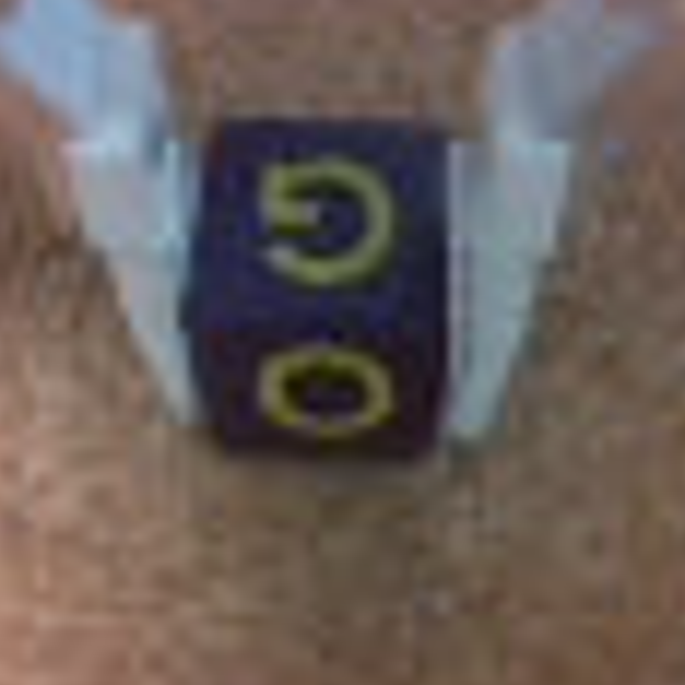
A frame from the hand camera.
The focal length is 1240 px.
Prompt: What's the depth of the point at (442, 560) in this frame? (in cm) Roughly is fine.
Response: About 18 cm

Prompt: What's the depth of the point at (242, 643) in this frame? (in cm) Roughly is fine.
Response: About 18 cm

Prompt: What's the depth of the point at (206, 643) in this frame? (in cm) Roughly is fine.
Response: About 18 cm

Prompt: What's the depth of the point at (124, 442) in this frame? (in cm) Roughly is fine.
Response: About 19 cm

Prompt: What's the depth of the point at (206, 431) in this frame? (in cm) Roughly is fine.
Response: About 19 cm

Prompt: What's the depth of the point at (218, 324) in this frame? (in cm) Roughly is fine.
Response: About 17 cm

